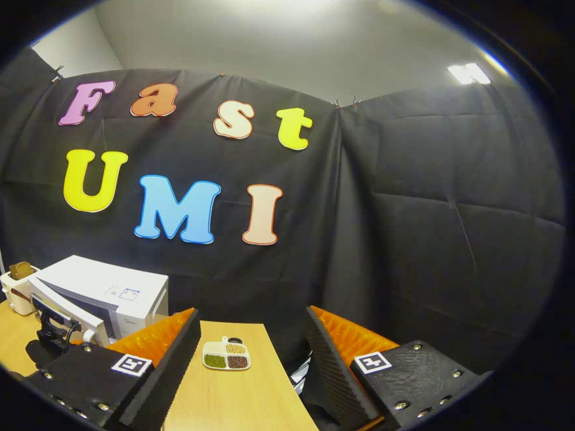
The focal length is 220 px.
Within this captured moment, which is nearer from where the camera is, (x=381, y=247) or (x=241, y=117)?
(x=381, y=247)

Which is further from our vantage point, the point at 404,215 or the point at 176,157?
the point at 176,157

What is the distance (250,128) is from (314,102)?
0.482 metres

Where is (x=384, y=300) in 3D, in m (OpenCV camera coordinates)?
(0.361, 0.333, 0.641)

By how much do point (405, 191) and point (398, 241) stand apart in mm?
189

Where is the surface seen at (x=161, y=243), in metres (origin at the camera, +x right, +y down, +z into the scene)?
(-0.526, 0.130, 0.762)

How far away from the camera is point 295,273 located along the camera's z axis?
3.328ft

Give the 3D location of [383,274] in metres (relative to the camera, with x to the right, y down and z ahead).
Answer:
(0.352, 0.230, 0.671)

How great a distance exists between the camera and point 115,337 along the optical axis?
0.322 m

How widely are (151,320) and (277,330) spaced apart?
0.767 metres

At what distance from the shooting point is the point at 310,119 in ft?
3.523

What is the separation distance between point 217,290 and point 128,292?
489mm

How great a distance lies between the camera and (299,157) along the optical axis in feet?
3.421

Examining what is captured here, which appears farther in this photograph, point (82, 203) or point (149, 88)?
point (149, 88)

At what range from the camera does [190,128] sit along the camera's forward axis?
797mm

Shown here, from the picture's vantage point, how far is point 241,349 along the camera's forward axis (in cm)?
58.9

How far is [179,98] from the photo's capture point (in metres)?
0.759

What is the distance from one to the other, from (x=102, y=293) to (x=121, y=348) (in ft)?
1.658

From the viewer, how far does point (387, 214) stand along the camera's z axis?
69.2 cm

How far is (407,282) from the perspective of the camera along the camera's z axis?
569 mm

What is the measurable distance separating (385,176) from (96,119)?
4.234 feet
